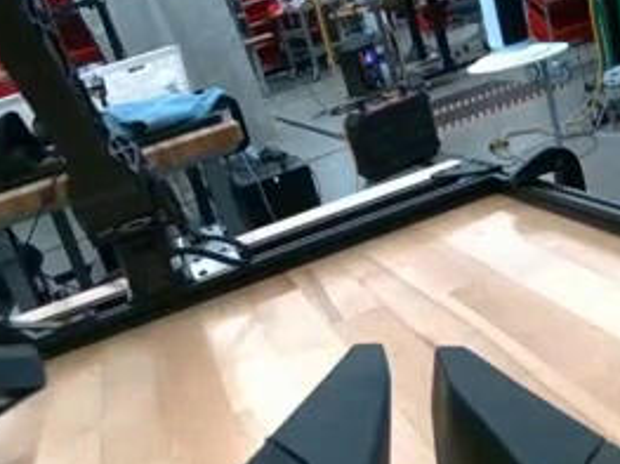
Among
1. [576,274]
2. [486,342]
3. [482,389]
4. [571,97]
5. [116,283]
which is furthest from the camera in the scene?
[571,97]

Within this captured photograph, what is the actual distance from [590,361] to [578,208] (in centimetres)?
24.7

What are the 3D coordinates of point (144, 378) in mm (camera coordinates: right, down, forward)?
(-126, 113, 591)

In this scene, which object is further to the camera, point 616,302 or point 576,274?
point 576,274

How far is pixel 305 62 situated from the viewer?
4698mm

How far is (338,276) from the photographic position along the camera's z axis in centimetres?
67.8

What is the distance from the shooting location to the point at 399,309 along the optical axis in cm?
57.7

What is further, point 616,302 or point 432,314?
point 432,314

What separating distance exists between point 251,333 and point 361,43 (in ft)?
13.793

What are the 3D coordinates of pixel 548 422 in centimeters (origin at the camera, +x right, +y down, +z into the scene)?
(2.4, 2.0, 7.7)

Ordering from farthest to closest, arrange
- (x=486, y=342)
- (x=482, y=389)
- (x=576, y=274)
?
1. (x=576, y=274)
2. (x=486, y=342)
3. (x=482, y=389)

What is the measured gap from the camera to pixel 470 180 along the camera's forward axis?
2.616 feet

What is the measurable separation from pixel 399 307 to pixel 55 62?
328 millimetres

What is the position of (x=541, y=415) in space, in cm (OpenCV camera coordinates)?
(2.4, 1.9, 7.9)

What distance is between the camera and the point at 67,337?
2.305 feet

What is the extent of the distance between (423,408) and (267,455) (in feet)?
1.265

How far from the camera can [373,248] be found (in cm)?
72.5

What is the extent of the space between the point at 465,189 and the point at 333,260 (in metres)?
0.168

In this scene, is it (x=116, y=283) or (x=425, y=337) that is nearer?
(x=425, y=337)

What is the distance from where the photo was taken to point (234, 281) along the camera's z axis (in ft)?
2.424

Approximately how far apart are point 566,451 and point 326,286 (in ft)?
1.956

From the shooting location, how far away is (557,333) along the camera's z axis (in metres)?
0.477

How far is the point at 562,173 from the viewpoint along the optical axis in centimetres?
77.9
